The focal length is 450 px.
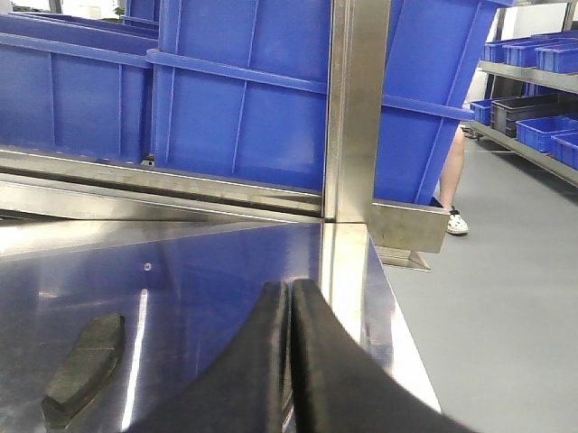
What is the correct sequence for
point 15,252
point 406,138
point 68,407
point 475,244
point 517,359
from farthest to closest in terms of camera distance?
point 475,244, point 517,359, point 406,138, point 15,252, point 68,407

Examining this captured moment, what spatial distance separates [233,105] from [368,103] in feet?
0.669

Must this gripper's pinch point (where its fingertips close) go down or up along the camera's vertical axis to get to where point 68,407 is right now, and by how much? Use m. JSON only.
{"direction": "down", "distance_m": 0.111}

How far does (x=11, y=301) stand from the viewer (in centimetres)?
42.5

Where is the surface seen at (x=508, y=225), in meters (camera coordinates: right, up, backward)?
(1.325, -0.152, -2.721)

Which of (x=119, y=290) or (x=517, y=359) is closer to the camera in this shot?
(x=119, y=290)

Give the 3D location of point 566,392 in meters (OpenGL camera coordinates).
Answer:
(0.941, -0.654, -1.520)

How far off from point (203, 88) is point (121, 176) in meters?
0.174

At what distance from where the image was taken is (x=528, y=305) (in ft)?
6.525

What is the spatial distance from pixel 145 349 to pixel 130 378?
33 millimetres

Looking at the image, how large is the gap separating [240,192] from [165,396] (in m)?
0.374

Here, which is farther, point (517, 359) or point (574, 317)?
point (574, 317)

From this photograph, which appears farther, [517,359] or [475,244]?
[475,244]

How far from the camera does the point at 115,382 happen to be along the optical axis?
336mm

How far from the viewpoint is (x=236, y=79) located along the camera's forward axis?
0.647 metres

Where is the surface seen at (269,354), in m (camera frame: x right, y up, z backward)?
(-0.004, -0.028, -0.081)

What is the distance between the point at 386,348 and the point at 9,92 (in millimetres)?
657

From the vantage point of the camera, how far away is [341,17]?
1.786ft

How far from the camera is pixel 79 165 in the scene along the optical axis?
25.03 inches

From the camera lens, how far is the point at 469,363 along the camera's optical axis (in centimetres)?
164.1

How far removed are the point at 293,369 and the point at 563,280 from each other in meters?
2.485

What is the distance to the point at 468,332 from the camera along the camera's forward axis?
180.2cm

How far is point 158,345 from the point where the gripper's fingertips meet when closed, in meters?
0.293

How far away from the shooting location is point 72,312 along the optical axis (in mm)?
412

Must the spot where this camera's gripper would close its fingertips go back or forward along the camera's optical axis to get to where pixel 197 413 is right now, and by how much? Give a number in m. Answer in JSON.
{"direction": "back", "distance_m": 0.058}

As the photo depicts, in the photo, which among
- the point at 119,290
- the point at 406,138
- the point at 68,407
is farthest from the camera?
the point at 406,138

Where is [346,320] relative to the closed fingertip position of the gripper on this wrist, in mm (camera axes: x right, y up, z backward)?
(53, -81, -293)
